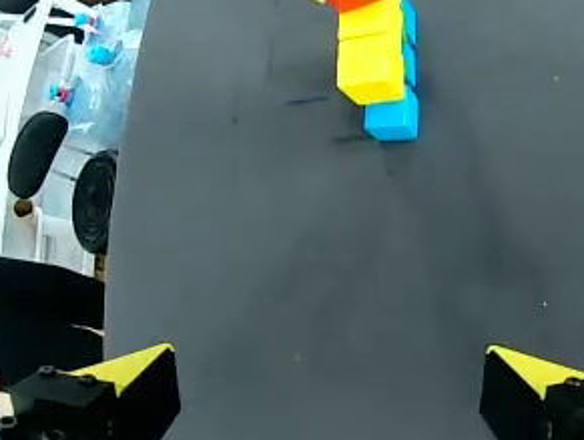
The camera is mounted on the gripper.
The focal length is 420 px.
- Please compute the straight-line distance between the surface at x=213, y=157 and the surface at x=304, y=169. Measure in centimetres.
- Roughly 10.1cm in a straight line.
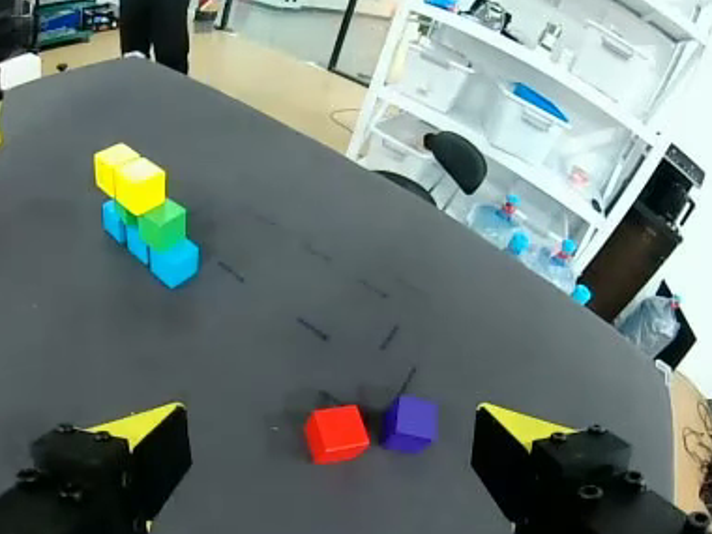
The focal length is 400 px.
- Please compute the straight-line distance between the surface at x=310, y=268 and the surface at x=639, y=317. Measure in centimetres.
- Roughly 181.3cm in a straight line.
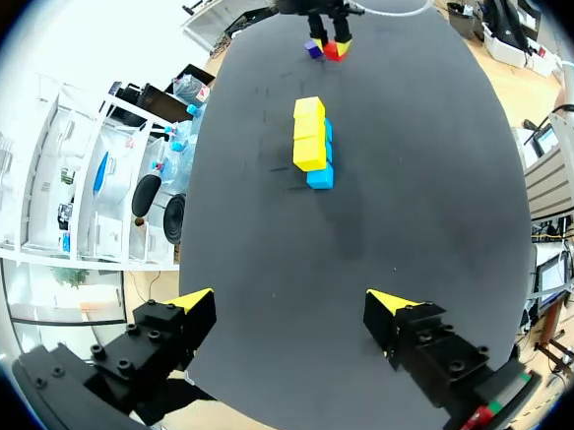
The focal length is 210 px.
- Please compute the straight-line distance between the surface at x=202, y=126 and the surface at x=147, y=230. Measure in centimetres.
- Roughly 113.3cm in a straight line.
